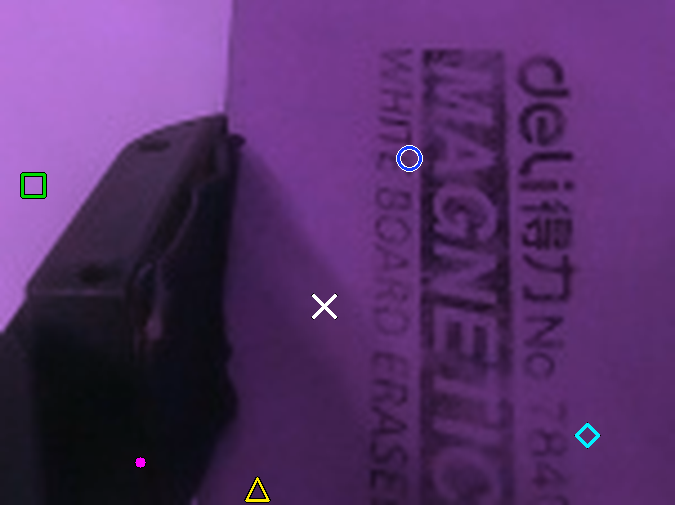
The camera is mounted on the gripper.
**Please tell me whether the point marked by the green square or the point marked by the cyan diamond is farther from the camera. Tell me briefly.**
The point marked by the green square is further away.

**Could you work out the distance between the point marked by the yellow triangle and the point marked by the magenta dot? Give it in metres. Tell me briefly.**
Best guess: 0.014 m.

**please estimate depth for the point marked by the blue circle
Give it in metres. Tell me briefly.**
0.087 m or so.

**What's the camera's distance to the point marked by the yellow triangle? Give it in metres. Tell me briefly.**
I'd say 0.084 m.

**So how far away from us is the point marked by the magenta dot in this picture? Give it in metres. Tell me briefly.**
Somewhere near 0.073 m.

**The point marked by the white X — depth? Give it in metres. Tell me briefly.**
About 0.086 m.

